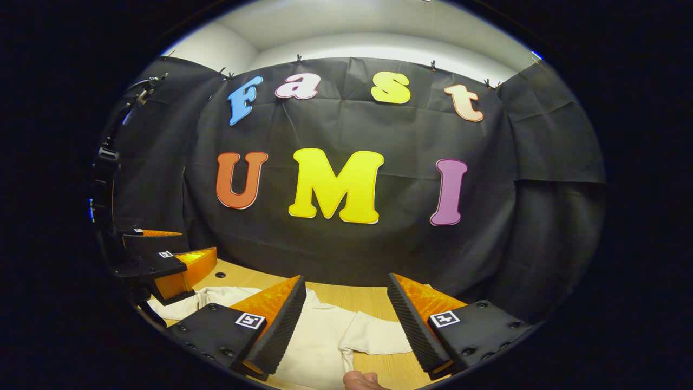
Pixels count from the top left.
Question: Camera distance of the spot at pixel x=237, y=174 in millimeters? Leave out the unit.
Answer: 713

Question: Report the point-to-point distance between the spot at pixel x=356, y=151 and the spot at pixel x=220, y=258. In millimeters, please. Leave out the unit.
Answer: 987

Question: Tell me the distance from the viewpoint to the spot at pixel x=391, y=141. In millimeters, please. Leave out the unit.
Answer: 658

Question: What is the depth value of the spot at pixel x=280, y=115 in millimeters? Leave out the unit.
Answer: 681

